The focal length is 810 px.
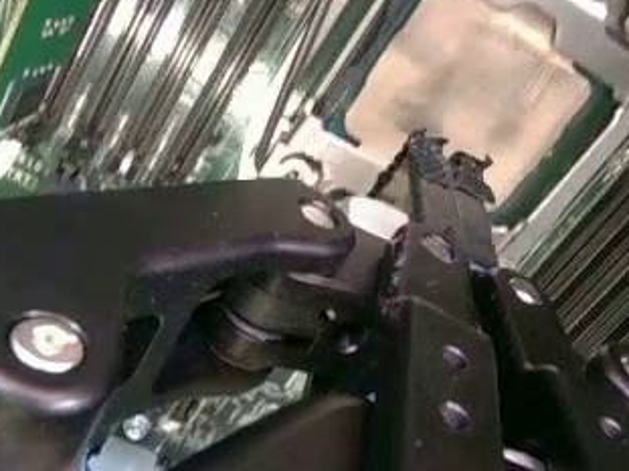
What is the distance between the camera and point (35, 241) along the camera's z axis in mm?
81

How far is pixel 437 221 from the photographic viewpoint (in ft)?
0.46

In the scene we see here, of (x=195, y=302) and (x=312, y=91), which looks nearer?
(x=195, y=302)

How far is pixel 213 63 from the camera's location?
0.18 m

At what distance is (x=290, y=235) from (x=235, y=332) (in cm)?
1.5

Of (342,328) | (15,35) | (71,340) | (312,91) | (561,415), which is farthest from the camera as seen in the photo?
(312,91)

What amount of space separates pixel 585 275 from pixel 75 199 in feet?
0.48

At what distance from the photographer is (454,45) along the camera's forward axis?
166 mm

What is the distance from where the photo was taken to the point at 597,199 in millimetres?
189

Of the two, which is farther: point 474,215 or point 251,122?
point 251,122

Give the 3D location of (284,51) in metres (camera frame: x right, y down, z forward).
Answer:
(-0.006, -0.040, 0.176)

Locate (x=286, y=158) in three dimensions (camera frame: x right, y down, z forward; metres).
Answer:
(-0.006, -0.018, 0.185)

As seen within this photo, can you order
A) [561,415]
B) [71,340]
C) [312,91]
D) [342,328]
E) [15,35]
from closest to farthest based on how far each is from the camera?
[71,340]
[561,415]
[342,328]
[15,35]
[312,91]

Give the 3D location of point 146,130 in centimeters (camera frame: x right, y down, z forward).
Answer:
(-3.8, -2.4, 18.6)

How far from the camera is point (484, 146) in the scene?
0.581 ft

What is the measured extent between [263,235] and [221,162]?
8.8 centimetres

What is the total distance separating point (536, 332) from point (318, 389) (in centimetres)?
3.3

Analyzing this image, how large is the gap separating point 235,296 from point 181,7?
86mm

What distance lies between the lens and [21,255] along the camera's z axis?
7.8 centimetres

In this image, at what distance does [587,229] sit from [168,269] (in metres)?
0.13

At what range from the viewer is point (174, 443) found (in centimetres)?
24.2

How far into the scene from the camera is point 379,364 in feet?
0.30

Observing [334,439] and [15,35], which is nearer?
[334,439]
